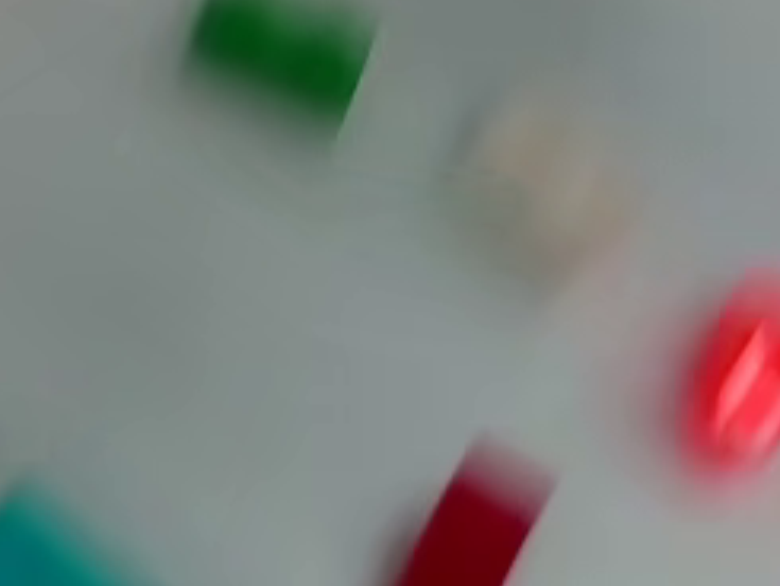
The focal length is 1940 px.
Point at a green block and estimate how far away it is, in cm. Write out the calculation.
Location: (288, 42)
Edges: (201, 4), (362, 73)
Size in the image = sqrt((362 - 201)^2 + (73 - 4)^2) = 175 px
Real size ≈ 3.2 cm
Depth = focal length * real size / size in the image = 1940 * 3.2 / 175 = 35.5 cm
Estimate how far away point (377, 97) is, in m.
0.369
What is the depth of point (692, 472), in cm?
34.6
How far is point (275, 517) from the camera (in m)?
0.315
